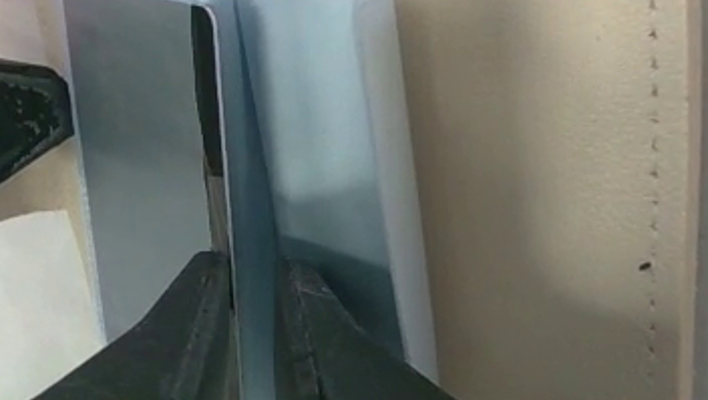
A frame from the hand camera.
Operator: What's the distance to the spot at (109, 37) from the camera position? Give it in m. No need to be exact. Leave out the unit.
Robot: 0.16
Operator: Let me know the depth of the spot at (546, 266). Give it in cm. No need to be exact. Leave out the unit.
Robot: 12
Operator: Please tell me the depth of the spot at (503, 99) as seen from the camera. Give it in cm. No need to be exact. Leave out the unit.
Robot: 11
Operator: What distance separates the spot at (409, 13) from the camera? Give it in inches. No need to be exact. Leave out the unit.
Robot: 5
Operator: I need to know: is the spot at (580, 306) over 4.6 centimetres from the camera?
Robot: Yes
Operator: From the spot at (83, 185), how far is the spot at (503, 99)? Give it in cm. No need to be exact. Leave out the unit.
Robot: 11
